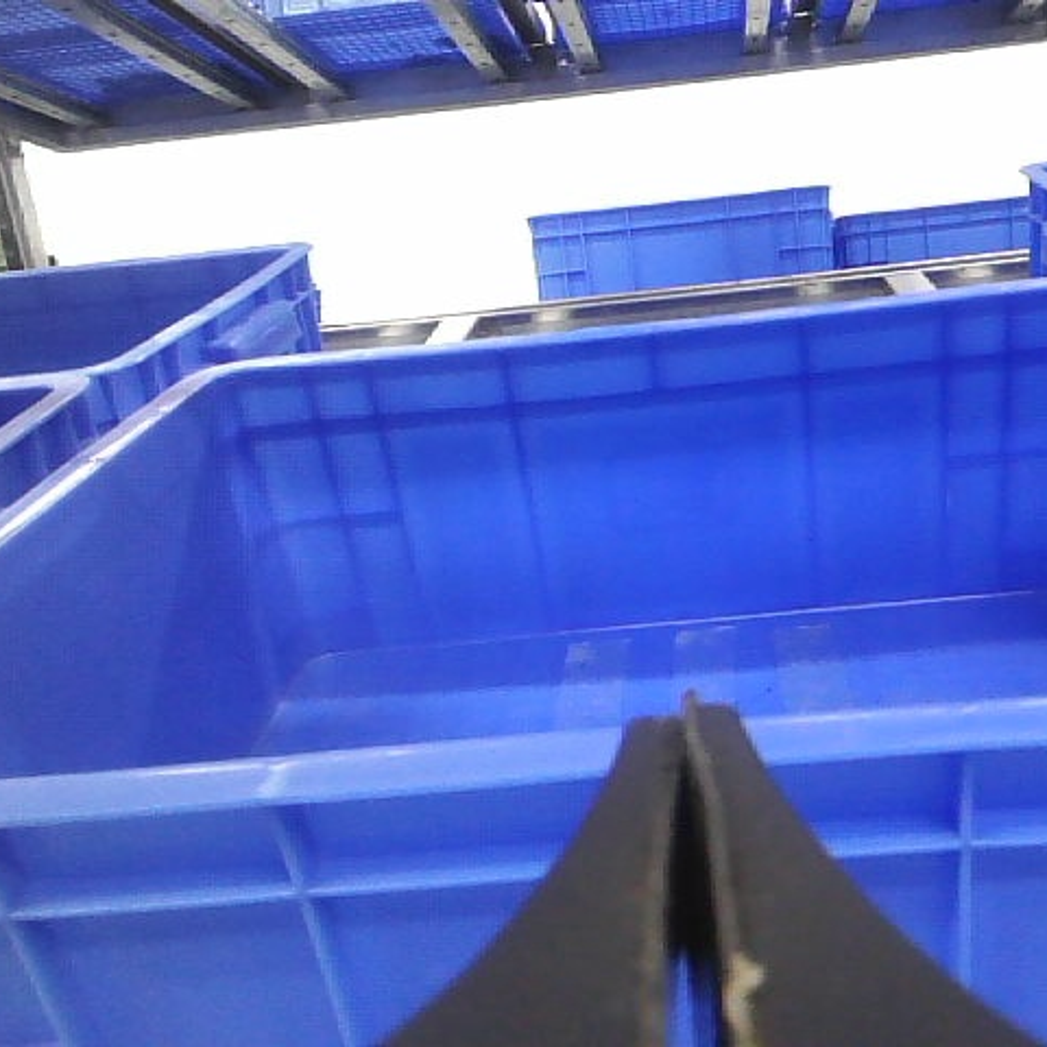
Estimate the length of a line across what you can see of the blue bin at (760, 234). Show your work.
True size: about 43.0 cm
Opposite edges: (536, 259), (829, 228)
Size in pixels = sqrt((829 - 536)^2 + (259 - 228)^2) = 295 px
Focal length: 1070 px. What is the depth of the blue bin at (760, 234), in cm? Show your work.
Distance from the camera = focal length * true size / size in pixels = 1070 * 43.0 / 295 = 156.0 cm
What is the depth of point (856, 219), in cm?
191.1
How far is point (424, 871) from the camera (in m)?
0.224
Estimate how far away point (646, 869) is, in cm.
8.2
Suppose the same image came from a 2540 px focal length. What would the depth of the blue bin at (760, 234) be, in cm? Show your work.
Distance from the camera = focal length * true size / size in pixels = 2540 * 43.0 / 295 = 370.2 cm
